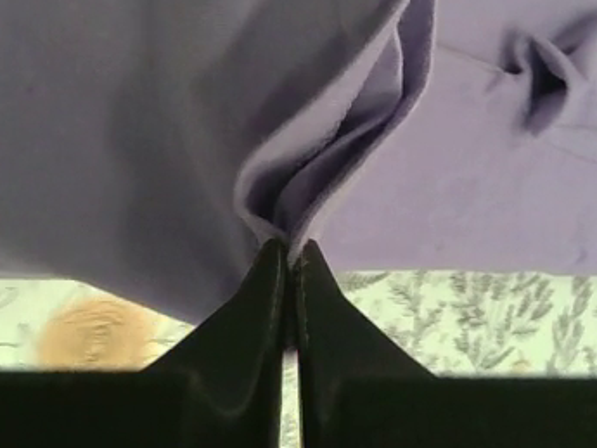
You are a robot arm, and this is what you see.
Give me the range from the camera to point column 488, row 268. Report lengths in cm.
39.6 cm or so.

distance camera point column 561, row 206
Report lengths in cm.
The depth is 40.5 cm.

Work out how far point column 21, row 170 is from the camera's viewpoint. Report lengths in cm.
Roughly 19.5 cm.

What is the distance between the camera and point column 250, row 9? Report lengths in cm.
It's roughly 13.7 cm from the lens.

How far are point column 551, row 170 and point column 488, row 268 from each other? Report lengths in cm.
They're about 6.7 cm apart.

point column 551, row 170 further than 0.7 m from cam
no

